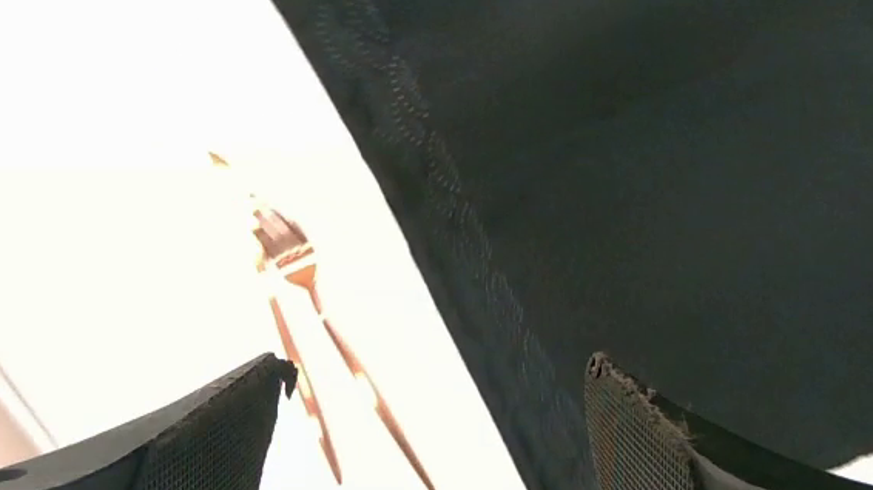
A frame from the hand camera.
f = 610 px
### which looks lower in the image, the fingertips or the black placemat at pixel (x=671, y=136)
The fingertips.

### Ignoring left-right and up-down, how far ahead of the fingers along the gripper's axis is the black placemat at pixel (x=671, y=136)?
0.164m.

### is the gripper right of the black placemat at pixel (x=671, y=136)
No.

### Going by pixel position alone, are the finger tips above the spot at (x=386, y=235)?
No.

